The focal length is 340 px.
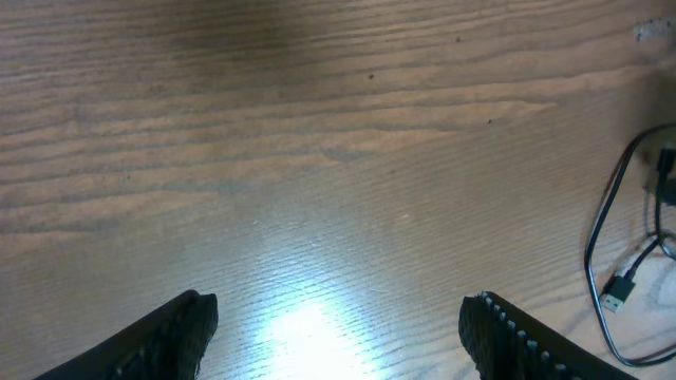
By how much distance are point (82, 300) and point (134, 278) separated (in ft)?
0.109

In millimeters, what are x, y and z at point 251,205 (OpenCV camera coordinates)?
(-62, 11, 241)

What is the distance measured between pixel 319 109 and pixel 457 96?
11.3 centimetres

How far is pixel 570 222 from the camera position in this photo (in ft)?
1.005

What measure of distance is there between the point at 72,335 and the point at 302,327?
0.150m

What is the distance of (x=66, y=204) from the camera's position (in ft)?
0.705

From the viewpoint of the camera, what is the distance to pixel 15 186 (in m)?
0.208

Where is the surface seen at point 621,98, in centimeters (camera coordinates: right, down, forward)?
(25.8, -8.4, 31.2)

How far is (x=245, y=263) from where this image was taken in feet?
0.796

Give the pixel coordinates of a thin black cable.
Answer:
[588,250]

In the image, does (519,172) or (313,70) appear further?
(519,172)

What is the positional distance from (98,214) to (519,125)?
0.322m

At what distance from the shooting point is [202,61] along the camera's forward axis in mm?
229

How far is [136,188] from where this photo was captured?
22.4 cm

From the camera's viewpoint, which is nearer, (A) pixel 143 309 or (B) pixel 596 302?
(A) pixel 143 309

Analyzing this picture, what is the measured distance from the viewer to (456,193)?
0.278 meters

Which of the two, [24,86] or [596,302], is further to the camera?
[596,302]

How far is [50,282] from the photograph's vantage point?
21.5 centimetres

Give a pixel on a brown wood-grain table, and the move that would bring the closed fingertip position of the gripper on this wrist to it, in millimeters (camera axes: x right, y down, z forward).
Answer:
[317, 159], offset (-16, -56, 155)
